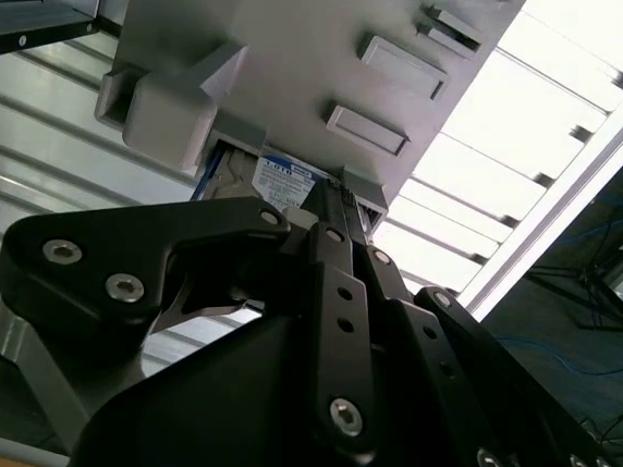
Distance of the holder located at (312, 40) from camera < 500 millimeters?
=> Yes.
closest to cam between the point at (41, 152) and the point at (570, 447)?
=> The point at (570, 447).
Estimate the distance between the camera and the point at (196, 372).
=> About 68 millimeters.
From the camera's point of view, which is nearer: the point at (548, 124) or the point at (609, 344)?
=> The point at (548, 124).
